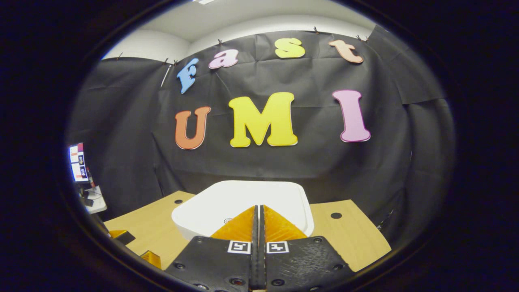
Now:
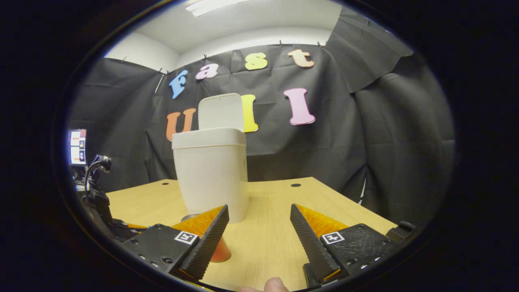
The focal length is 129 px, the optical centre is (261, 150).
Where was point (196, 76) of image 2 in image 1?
[209, 65]
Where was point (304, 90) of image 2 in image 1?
[358, 94]
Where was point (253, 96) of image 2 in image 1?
[290, 95]
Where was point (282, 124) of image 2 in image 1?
[330, 139]
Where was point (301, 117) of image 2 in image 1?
[355, 132]
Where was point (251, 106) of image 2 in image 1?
[289, 110]
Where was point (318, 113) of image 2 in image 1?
[372, 127]
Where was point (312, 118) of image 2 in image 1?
[367, 135]
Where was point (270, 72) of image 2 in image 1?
[310, 64]
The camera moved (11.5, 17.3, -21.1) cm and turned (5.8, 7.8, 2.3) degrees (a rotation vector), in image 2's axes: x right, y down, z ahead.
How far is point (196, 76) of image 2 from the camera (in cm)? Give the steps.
Match in image 1: (209, 65)
Lens distortion: too large to triangulate
Depth ≈ 91.8 cm
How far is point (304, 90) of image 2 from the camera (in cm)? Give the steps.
Match in image 1: (358, 94)
Lens distortion: too large to triangulate
Depth ≈ 77.0 cm
